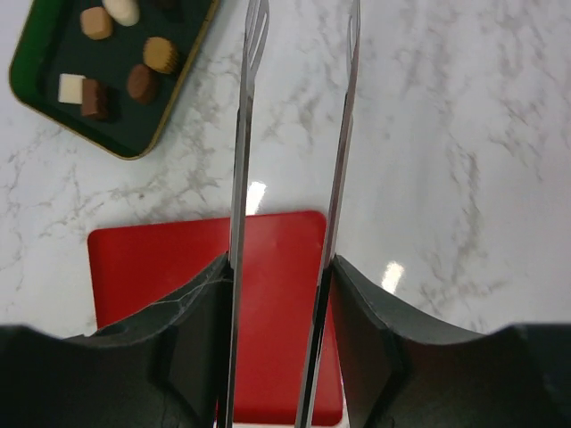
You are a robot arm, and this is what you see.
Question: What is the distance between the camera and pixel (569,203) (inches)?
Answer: 10.9 inches

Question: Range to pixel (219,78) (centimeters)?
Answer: 33.1 centimeters

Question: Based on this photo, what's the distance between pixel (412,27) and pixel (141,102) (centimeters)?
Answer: 25.7 centimeters

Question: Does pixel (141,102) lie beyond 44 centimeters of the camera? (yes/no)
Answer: No

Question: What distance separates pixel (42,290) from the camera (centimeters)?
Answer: 38.5 centimeters

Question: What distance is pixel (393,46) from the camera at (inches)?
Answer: 11.7 inches

